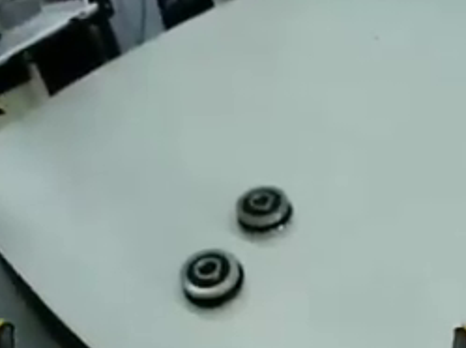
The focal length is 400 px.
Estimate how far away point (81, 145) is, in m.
0.49
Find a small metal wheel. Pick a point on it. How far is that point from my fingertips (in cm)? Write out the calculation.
Where the fingertips would meet: pixel (244, 318), depth ≈ 12.5 cm
Small metal wheel: pixel (214, 275), depth ≈ 25.2 cm
Forward = object depth - fingertip depth = 25.2 - 12.5 = 12.7 cm
Right of the fingertips ≈ -1.6 cm
Down from the fingertips ≈ 3.0 cm
Straight-line distance = √(forward² + right² + down²) = √(12.7² + (-1.6)² + 3.0²) = 13.1 cm
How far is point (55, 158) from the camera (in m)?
0.48
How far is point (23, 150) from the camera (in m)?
0.52
